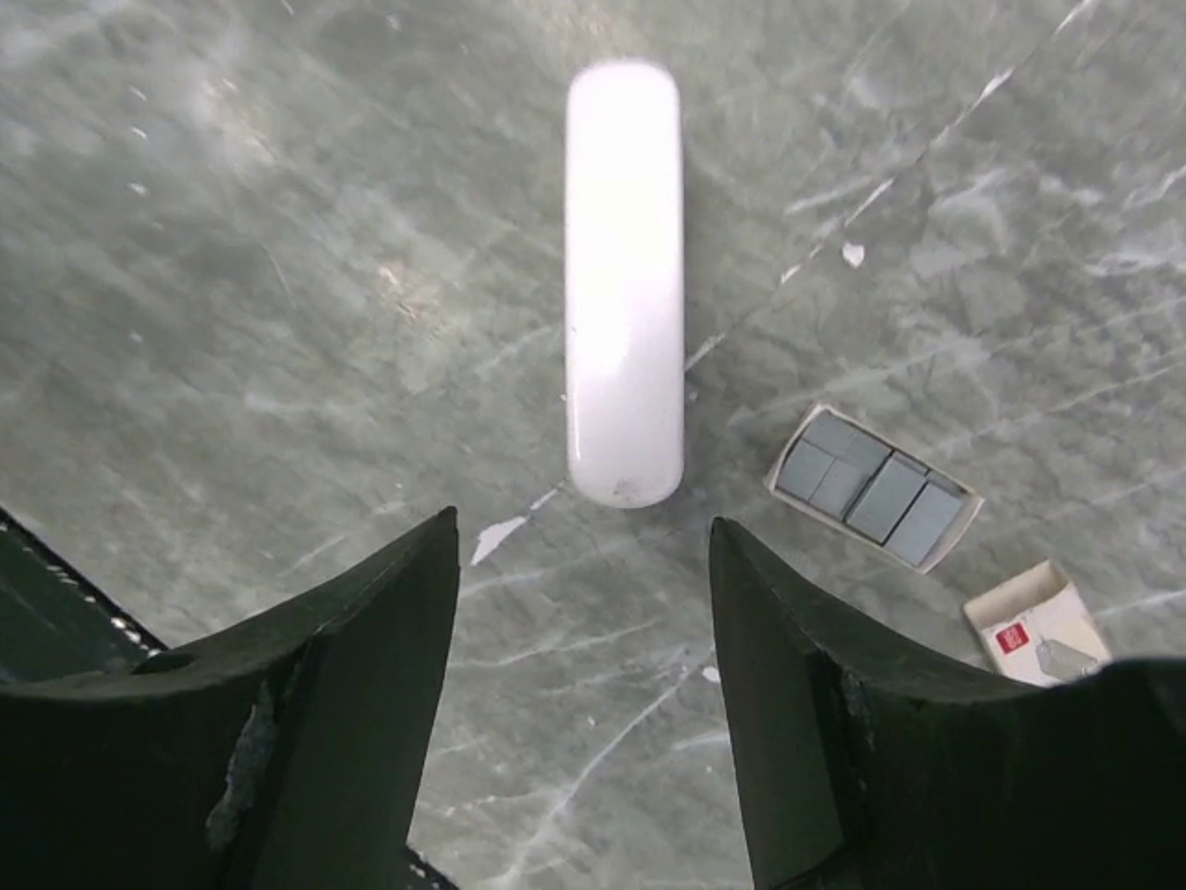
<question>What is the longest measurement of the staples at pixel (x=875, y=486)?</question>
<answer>Physically, the staples at pixel (x=875, y=486) is about 2.3 inches in length.</answer>
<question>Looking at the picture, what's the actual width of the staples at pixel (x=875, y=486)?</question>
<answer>Edge to edge, the staples at pixel (x=875, y=486) spans 1.2 inches.</answer>
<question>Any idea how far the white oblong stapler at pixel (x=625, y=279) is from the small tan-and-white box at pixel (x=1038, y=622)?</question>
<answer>The actual distance between the white oblong stapler at pixel (x=625, y=279) and the small tan-and-white box at pixel (x=1038, y=622) is close to 6.5 inches.</answer>
